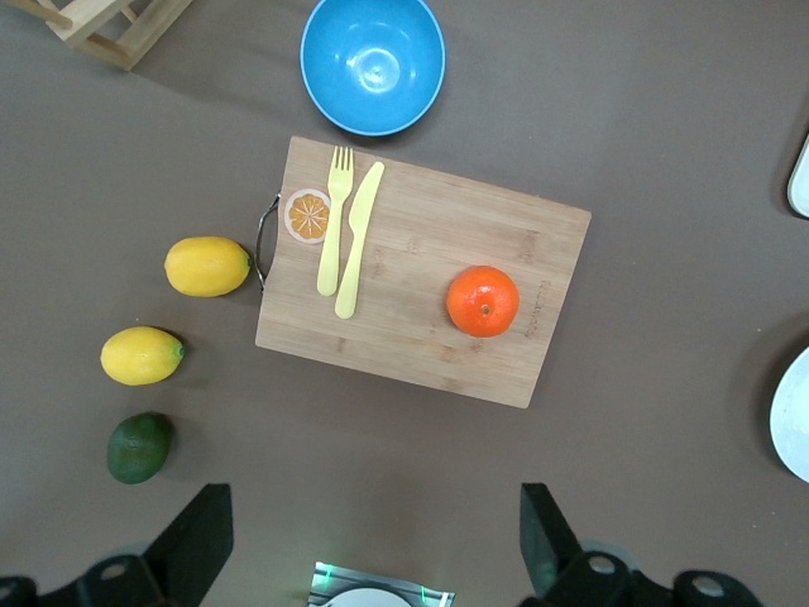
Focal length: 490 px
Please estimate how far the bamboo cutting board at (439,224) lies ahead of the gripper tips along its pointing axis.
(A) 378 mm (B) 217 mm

(A)

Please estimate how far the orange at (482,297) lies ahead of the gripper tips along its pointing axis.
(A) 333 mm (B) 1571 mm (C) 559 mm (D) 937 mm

(A)

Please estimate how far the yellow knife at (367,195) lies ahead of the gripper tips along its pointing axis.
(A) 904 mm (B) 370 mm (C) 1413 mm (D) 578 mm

(B)

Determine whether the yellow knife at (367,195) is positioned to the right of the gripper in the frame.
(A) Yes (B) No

(B)

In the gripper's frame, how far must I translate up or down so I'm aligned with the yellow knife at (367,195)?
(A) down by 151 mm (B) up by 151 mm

(B)

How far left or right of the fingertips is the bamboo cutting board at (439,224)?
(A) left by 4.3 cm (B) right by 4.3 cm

(B)

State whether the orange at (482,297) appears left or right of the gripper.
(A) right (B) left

(A)

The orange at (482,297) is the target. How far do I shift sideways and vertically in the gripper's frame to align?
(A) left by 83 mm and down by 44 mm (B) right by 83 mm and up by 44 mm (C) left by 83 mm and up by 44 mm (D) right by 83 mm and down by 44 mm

(B)

